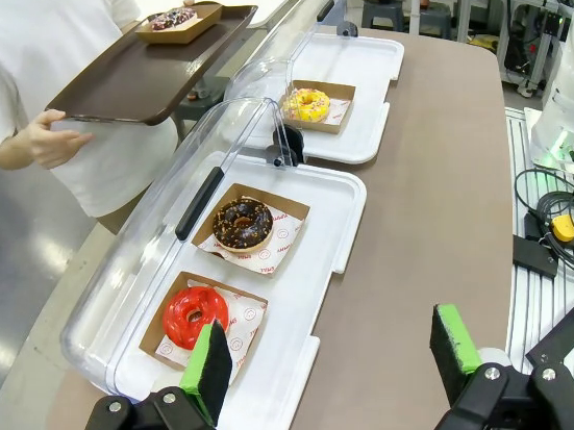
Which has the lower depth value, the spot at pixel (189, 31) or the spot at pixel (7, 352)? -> the spot at pixel (189, 31)
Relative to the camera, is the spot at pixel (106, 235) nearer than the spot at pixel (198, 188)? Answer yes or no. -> no
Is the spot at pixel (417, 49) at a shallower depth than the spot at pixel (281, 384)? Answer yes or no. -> no
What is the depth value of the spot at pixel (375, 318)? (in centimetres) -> around 48.9 cm
